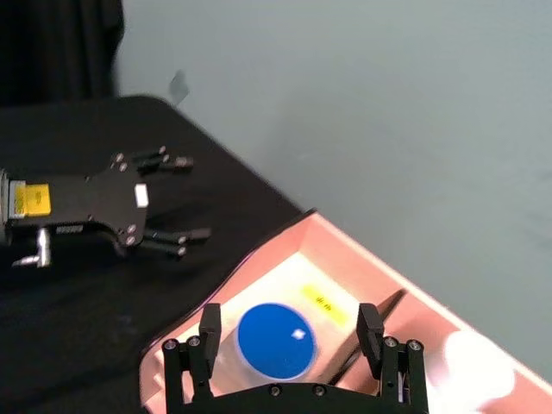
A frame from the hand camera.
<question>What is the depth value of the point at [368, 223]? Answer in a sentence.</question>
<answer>The depth of the point at [368, 223] is 49.2 centimeters.</answer>
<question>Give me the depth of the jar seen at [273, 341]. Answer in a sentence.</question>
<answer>The camera depth at the jar seen at [273, 341] is 21.4 centimeters.</answer>
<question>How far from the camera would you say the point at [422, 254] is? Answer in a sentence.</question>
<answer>The camera depth at the point at [422, 254] is 45.0 centimeters.</answer>
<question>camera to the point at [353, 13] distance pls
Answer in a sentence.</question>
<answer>The distance from the camera to the point at [353, 13] is 41.0 centimeters.</answer>
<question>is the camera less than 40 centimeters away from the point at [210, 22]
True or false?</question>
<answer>False.</answer>
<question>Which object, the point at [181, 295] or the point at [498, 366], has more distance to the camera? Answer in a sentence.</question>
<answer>Of the point at [181, 295] and the point at [498, 366], the more remote from the camera is the point at [181, 295].</answer>
